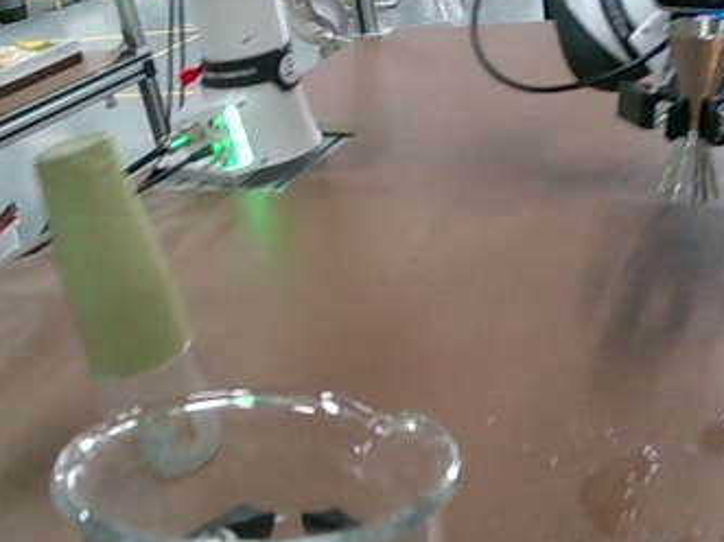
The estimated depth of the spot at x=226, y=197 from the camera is 1032 mm.
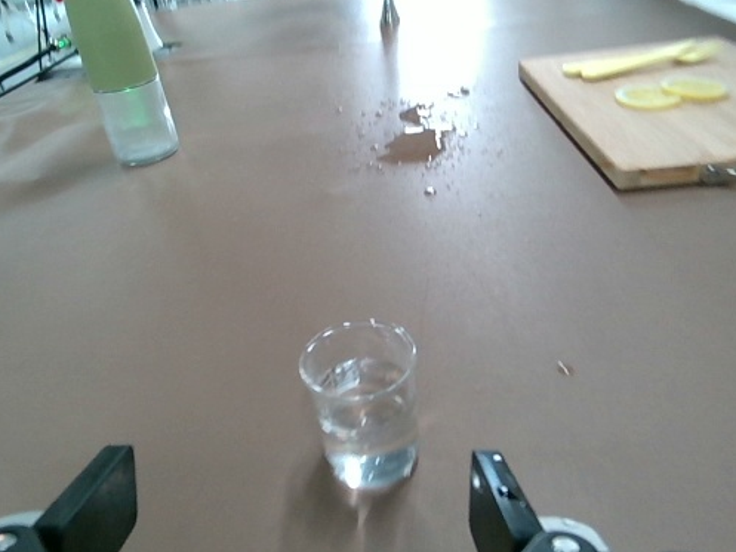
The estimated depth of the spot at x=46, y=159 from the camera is 669 mm.
